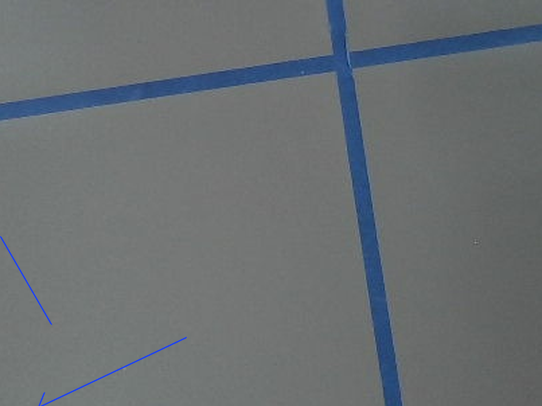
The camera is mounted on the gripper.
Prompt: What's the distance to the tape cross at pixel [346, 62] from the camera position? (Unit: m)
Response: 0.390 metres.

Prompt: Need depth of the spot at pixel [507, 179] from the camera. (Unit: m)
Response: 0.391 metres.

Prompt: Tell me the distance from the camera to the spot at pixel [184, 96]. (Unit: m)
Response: 0.390 metres.

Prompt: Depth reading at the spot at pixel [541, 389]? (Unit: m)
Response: 0.394 metres.

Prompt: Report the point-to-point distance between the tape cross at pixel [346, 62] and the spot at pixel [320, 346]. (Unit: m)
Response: 0.177 metres.

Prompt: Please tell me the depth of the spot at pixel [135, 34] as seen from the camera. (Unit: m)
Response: 0.389 metres.

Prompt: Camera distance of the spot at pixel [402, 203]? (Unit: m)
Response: 0.392 metres.

